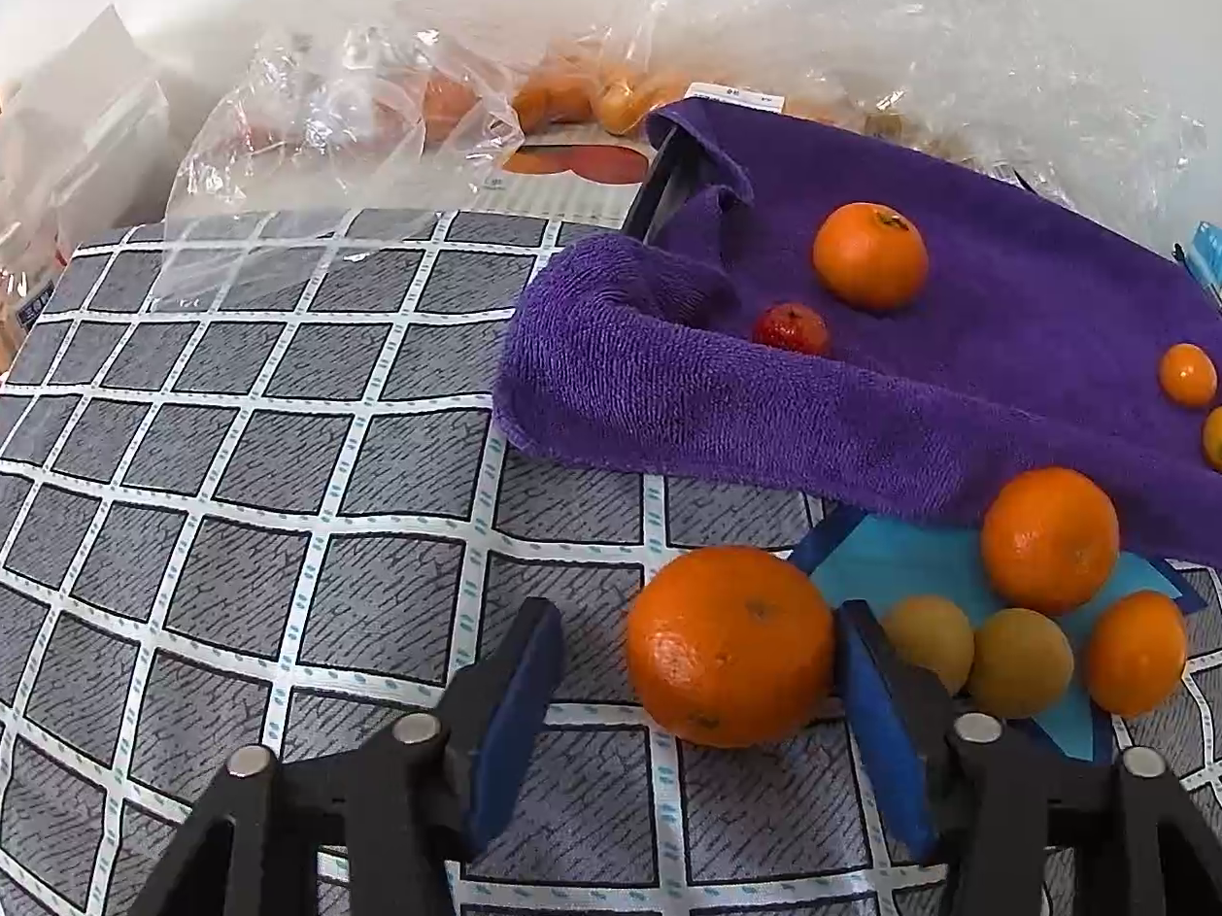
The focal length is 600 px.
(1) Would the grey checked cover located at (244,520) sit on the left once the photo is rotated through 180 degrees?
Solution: No
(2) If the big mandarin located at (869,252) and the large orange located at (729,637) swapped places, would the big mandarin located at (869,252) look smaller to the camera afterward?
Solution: No
